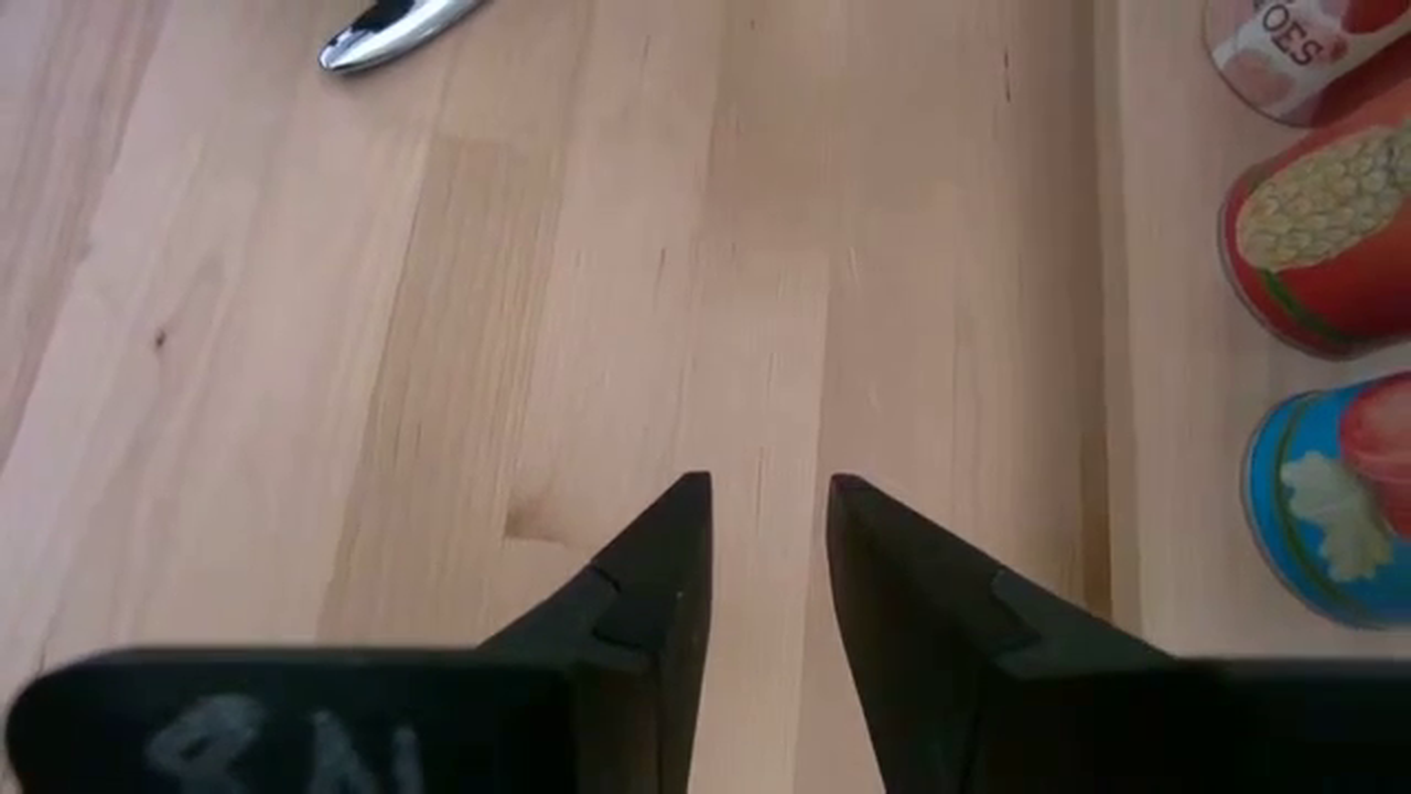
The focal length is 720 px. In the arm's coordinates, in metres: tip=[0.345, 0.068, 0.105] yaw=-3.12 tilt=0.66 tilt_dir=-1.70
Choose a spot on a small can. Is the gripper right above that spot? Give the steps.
Small can: at (1330, 448)
Going straight down, the gripper lands at: (694, 566)
Gap right in the picture ≈ 0.153 m
Gap up in the picture ≈ 0.027 m
Picture right, in the arm's axes = (cos(yaw), sin(yaw)) = (cos(-3.12), sin(-3.12)) = (-1.000, -0.022)
Picture up, in the arm's axes = (-sin(yaw), cos(yaw)) = (0.022, -1.000)
Move = gap right * picture right + gap up * picture up = 0.153 * (-1.000, -0.022) + 0.027 * (0.022, -1.000) = (-0.152, -0.030) m
Target = tip + move = (0.345, 0.068) + (-0.152, -0.030) = (0.193, 0.038) m
Distance to move = sqrt((-0.152)^2 + (-0.030)^2) = 0.155 m
Lined up (within 0.02 m)? 0.155 >= 0.02, so no
